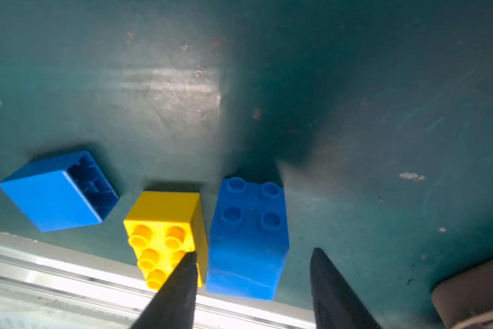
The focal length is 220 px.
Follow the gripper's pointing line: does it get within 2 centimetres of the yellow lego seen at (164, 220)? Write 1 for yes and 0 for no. 0
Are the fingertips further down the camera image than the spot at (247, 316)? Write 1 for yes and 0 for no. 0.
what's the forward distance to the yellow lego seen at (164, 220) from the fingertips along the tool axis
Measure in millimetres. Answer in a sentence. Moving straight along its axis, the tool tip reaches the level of the yellow lego seen at (164, 220) after 15 millimetres.
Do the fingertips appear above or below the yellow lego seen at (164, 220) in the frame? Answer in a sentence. The fingertips appear below the yellow lego seen at (164, 220) in the frame.
